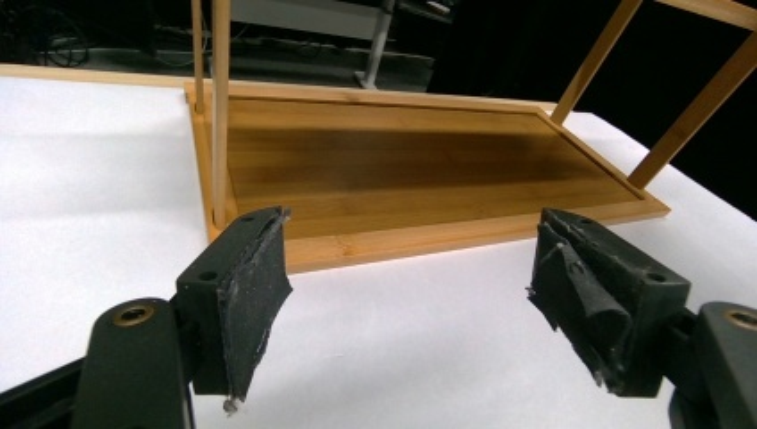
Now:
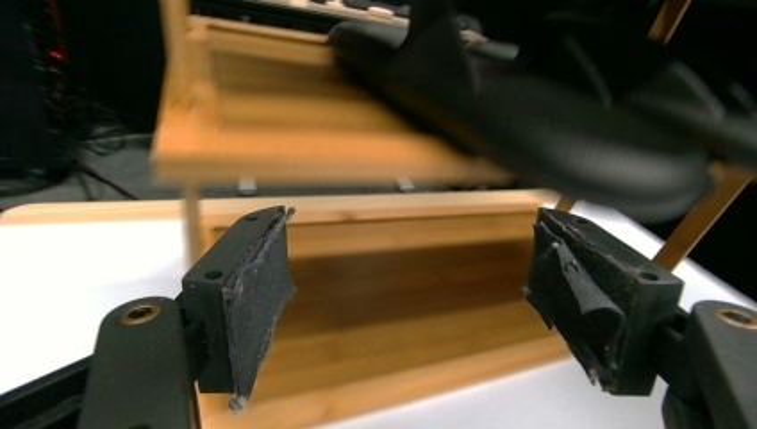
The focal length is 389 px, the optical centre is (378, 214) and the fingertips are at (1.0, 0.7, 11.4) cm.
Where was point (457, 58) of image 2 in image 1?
out of view
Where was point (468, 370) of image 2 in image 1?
[479, 231]
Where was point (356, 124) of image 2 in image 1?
out of view
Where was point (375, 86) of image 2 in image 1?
out of view
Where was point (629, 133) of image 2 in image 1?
out of view
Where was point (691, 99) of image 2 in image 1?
out of view
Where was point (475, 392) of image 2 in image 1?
[486, 250]
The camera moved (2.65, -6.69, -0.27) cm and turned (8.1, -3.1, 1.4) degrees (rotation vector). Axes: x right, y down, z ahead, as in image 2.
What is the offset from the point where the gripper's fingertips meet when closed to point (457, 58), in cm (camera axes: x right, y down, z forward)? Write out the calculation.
Same point in image 1: out of view, so can't triangulate
Depth: about 16.9 cm
Right of the camera = (x - centre x) * depth / focal length = (457 - 378) * 16.9 / 389 = 3.4 cm
Down from the camera = (y - centre y) * depth / focal length = (58 - 214) * 16.9 / 389 = -6.8 cm
Offset = (right, down, depth) - fingertips = (3.4, -6.8, 16.9) - (1.0, 0.7, 11.4) = (2.4, -7.5, 5.5) cm
Is that point where the fingertips would close? no
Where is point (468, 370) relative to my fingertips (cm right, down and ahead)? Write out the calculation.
Same point in image 1: (479, 231)
Lens distortion: small
Corrected for the turn = (479, 231) rotated by (-8.1, 3.1, -1.4) degrees = (505, 285)
Disparity in y = 285 - 370 = -85 px
Pixels from centre = 285 - 214 = 71 px
Depth = (focal length * move down - pixels from centre * move ahead) / disparity = (389 * (-6.69) - 71 * (-0.27)) / (-85) = (-2602.41 - (-19.17)) / (-85) = -2583.24 / (-85) = 30.4 cm
Right of the camera = (x - centre x) * depth / focal length = (468 - 378) * 30.4 / 389 = 7.0 cm
Down from the camera = (y - centre y) * depth / focal length = (370 - 214) * 30.4 / 389 = 12.2 cm
Offset = (right, down, depth) - fingertips = (7.0, 12.2, 30.4) - (1.0, 0.7, 11.4) = (6.0, 11.5, 19.0) cm
Is that point where the fingertips would close? no
